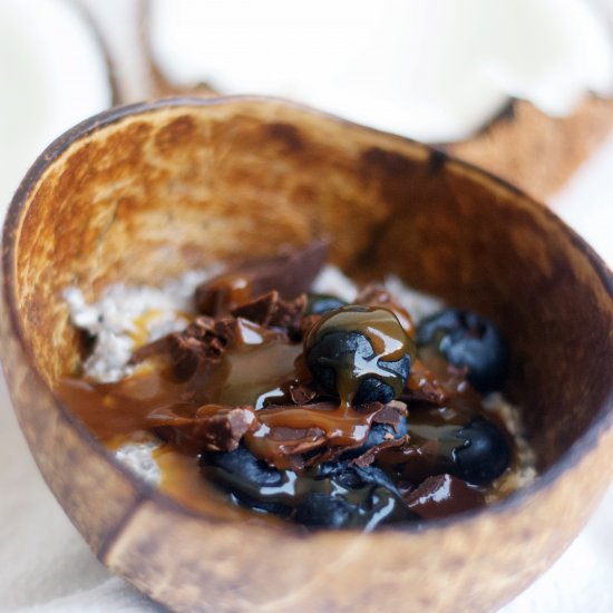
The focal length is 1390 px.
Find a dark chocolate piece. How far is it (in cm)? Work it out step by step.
Location: (263, 279)
Edges: (196, 303), (326, 254)
Span in the image = sqrt((326 - 196)^2 + (303 - 254)^2) = 139 px
Actual span ≈ 2.5 cm
Depth = focal length * actual span / span in the image = 1390 * 2.5 / 139 = 25.0 cm
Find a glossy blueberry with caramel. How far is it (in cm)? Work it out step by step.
Location: (359, 354)
Edges: (307, 336), (408, 371)
Span in the image = sqrt((408 - 307)^2 + (371 - 336)^2) = 107 px
Actual span ≈ 1.6 cm
Depth = focal length * actual span / span in the image = 1390 * 1.6 / 107 = 20.8 cm
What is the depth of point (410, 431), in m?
0.220
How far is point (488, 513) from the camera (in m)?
0.186
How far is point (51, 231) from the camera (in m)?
0.222
